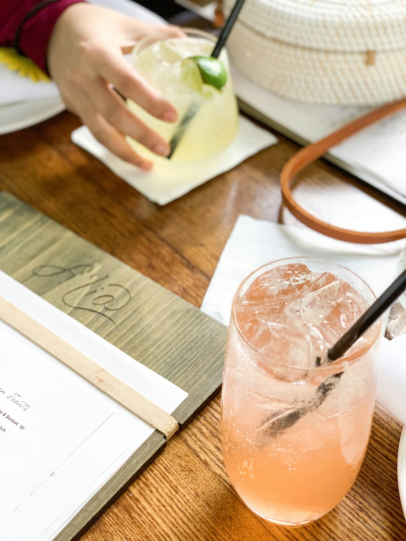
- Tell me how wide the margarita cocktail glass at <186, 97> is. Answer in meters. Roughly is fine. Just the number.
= 0.08
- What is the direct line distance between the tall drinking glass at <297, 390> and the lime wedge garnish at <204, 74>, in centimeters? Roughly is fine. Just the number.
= 29
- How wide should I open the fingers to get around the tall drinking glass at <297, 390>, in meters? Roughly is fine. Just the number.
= 0.08
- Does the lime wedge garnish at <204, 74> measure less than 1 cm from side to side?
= no
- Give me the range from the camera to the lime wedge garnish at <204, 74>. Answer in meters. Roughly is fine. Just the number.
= 0.62
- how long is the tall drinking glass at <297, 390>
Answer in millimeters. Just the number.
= 147
